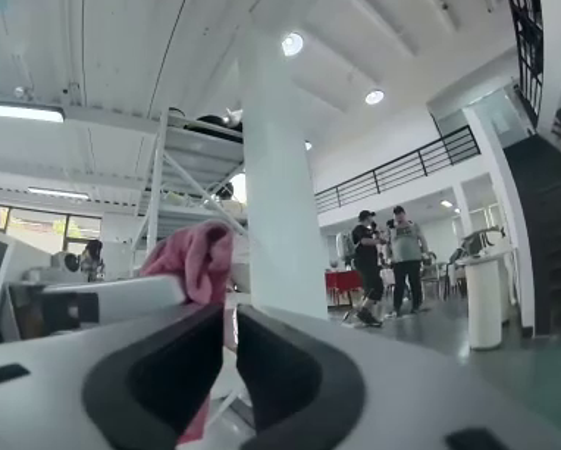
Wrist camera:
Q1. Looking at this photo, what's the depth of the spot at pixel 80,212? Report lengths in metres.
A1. 3.91 m

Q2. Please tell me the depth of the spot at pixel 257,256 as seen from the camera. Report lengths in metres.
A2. 0.94 m

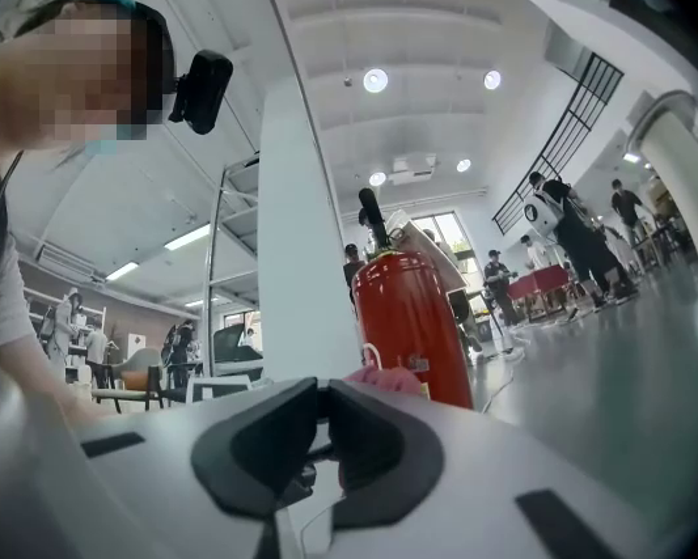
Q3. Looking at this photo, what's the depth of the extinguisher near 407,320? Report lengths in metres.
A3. 0.21 m

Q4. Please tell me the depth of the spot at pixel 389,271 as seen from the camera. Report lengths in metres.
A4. 0.23 m

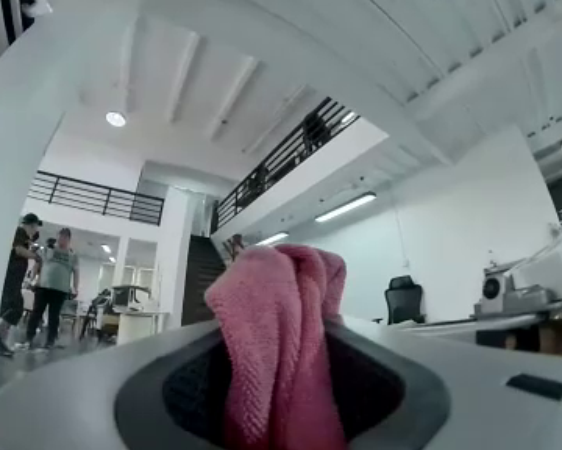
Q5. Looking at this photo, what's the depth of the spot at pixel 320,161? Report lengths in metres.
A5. 2.86 m

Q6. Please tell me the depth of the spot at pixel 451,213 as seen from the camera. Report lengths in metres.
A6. 2.54 m

